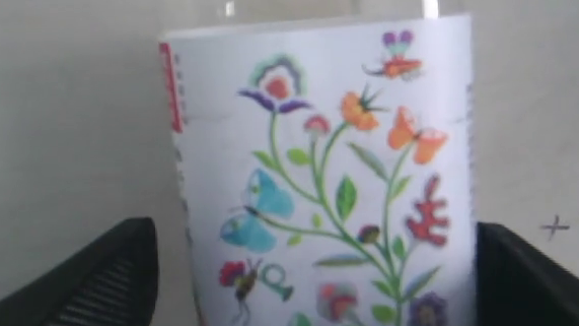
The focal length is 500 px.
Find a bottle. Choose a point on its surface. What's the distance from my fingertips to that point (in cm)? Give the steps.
Where the fingertips would meet: pixel (322, 256), depth ~ 12.0 cm
Bottle: pixel (315, 37), depth ~ 8.3 cm
Ahead = object depth - fingertip depth = 8.3 - 12.0 = -3.7 cm
Right of the fingertips ~ -0.2 cm
Down from the fingertips ~ -4.6 cm
Total distance = sqrt(ahead**2 + right**2 + down**2) = sqrt((-3.7)**2 + (-0.2)**2 + (-4.6)**2) = 5.9 cm
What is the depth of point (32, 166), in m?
0.145
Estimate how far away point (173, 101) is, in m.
0.091
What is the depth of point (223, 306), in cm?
9.4
